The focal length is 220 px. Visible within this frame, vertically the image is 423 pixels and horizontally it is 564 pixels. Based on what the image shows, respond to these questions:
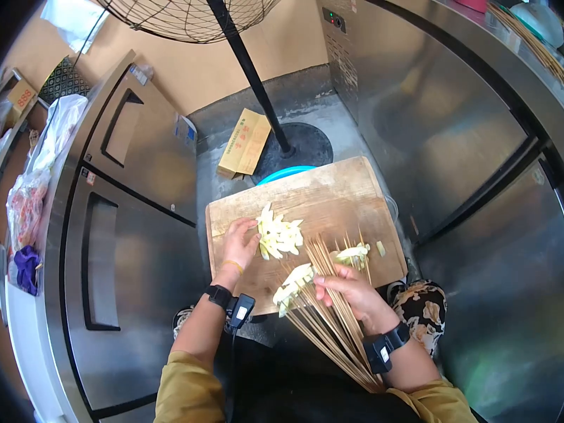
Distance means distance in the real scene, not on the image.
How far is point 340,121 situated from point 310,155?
0.334m

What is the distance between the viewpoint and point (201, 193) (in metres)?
1.239

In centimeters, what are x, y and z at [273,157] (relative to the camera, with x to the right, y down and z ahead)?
(-4.4, -26.4, 105.1)

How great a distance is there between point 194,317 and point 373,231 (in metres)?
0.427

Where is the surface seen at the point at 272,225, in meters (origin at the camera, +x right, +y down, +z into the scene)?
(-0.024, 0.036, 0.546)

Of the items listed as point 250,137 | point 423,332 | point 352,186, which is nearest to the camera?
point 423,332

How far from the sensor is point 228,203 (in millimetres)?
618

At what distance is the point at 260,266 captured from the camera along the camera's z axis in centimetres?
53.1

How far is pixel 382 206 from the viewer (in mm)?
498

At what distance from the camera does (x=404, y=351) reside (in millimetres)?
252

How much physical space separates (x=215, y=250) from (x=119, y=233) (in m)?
0.284

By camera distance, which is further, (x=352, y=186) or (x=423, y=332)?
(x=352, y=186)

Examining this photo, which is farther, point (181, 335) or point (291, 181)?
point (291, 181)

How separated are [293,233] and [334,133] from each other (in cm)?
78.2

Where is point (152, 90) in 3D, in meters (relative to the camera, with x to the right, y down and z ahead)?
(-0.572, -0.526, 0.710)

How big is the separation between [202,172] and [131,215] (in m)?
0.801

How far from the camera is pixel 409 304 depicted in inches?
12.60

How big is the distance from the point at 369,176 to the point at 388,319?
1.217ft

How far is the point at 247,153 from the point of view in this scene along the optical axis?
1.005 m

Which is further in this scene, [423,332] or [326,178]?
[326,178]

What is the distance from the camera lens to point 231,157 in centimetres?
98.1

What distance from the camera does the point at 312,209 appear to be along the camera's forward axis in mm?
542

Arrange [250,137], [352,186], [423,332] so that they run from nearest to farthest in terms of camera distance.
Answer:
[423,332] → [352,186] → [250,137]
